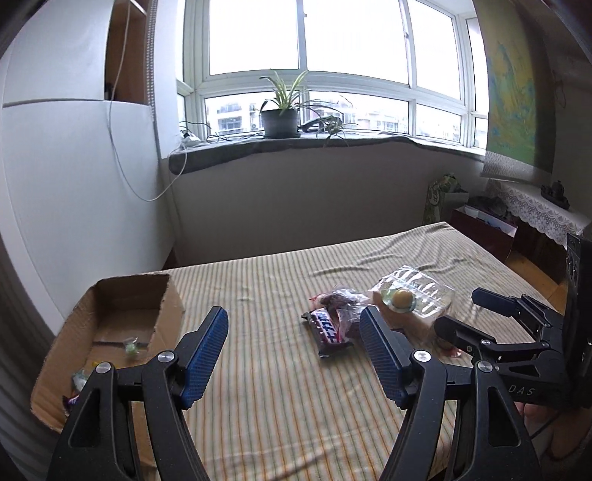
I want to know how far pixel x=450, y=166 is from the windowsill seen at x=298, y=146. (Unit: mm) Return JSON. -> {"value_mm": 733}
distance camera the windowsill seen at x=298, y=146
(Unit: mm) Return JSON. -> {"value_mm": 748}
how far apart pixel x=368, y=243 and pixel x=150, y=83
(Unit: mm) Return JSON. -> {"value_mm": 818}
